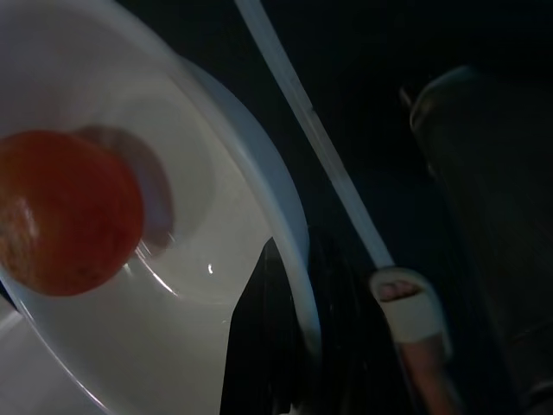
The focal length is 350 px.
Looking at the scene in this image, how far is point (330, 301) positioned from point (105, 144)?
0.367ft

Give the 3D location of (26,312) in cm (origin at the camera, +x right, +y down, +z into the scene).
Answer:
(-10.7, 4.4, 14.5)

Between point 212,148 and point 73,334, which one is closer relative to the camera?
point 212,148

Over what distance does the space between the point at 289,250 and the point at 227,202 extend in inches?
2.38

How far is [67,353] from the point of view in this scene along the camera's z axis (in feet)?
0.498

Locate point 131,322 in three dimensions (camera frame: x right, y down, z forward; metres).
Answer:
(-0.068, 0.053, 0.160)

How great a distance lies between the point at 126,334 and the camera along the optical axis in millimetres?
160

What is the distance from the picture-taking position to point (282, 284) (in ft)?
0.233

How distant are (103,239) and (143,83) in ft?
0.193

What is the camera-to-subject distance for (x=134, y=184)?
0.140 metres

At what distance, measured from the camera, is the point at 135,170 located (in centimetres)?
13.9

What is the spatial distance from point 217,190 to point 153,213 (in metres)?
0.040

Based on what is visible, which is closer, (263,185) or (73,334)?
(263,185)

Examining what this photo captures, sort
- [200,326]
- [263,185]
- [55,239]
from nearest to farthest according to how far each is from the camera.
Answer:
[263,185]
[55,239]
[200,326]

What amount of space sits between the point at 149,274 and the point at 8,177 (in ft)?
0.243

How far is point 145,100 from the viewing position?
0.118 m

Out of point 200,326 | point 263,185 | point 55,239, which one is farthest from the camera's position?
point 200,326

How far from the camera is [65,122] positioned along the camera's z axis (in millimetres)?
130

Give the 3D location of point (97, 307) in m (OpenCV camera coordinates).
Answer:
(-0.085, 0.046, 0.161)

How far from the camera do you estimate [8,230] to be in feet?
0.338

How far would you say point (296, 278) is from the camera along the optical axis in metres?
0.068

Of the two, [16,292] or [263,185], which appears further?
[16,292]

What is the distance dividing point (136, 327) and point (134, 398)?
0.097ft
